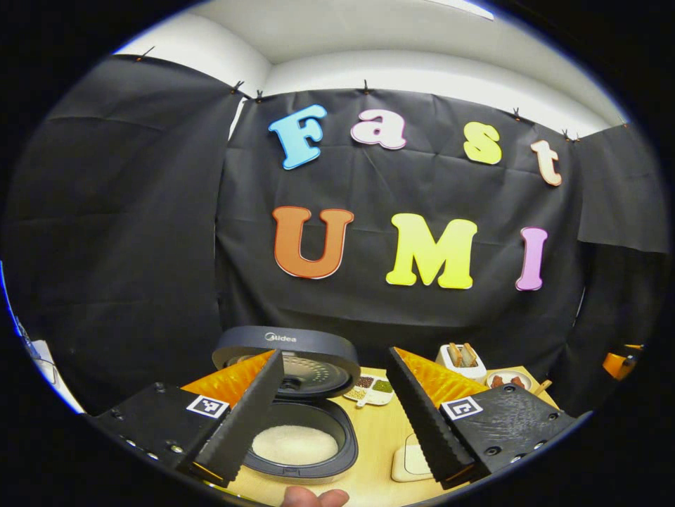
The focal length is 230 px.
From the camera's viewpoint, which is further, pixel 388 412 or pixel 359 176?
pixel 359 176

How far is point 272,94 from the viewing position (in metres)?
0.838

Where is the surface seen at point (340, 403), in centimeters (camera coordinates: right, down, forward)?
(0.5, 47.2, 49.2)

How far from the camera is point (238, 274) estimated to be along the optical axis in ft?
2.805

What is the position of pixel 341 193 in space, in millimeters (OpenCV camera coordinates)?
(14, -256, 824)

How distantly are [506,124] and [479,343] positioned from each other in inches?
45.46

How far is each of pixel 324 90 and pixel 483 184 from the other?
86.9 cm

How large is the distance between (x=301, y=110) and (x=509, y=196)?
1.002 metres

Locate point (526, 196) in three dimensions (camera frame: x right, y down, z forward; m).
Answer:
(0.801, -0.277, 0.669)

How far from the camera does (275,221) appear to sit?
851mm

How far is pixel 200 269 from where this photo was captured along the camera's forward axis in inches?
30.24

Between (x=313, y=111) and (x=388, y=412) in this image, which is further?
(x=313, y=111)

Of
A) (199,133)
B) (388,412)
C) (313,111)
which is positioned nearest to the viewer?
(388,412)

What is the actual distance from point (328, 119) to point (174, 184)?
27.40 inches

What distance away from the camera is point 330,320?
2.662ft

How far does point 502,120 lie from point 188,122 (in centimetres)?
140.0

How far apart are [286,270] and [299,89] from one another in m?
1.003

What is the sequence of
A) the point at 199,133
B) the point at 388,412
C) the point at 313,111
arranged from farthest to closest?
the point at 313,111
the point at 199,133
the point at 388,412

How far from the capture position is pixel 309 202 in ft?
2.746

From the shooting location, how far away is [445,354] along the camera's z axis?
530 millimetres

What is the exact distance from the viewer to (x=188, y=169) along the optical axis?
0.661 metres

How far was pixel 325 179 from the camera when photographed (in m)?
0.829
